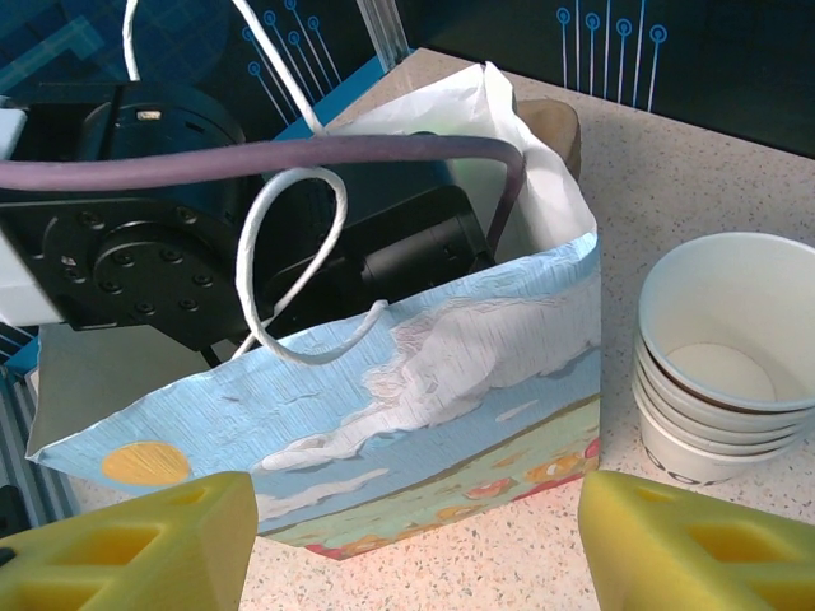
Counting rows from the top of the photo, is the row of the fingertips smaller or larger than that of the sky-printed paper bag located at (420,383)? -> Larger.
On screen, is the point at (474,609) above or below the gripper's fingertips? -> Below.
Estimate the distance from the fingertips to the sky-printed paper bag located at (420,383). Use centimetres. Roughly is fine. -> Approx. 10 centimetres.
